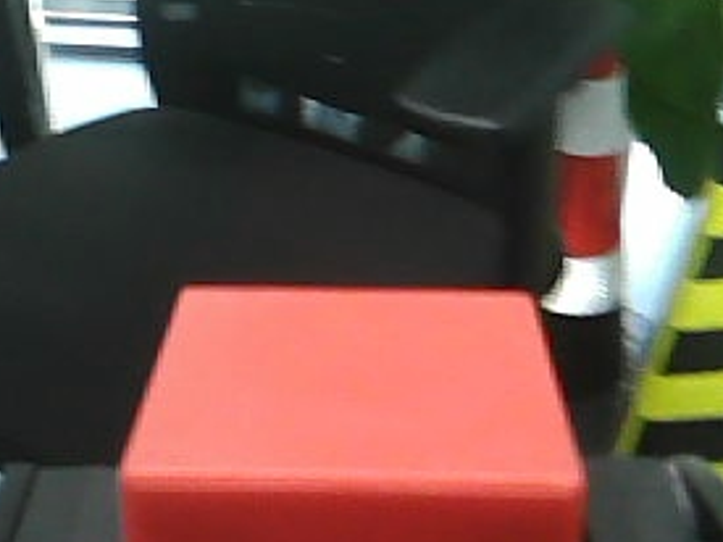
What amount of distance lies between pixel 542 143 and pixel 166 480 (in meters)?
0.832

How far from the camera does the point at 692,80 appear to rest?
1.440m

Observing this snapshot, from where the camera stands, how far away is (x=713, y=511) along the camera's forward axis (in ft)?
0.342

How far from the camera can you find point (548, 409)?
3.86 inches

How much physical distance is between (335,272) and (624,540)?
977 millimetres

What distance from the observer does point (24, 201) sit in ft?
3.914

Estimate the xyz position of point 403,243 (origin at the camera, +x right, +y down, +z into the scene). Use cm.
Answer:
(3.8, -2.5, 115.7)

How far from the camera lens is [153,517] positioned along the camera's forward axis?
8.7 centimetres

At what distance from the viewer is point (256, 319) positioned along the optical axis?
0.349 ft

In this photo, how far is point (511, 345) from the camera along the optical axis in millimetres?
103

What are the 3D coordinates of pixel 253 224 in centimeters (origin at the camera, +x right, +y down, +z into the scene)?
(-9.6, -4.2, 116.3)

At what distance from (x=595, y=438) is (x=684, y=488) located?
1.190m

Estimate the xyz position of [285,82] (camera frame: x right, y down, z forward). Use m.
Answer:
(-0.081, -0.202, 1.378)

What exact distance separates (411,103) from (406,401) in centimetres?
76.7

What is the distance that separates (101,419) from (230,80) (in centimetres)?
56.4

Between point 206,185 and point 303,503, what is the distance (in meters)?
1.165

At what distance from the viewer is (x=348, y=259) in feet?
3.674

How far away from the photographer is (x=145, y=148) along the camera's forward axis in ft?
4.276
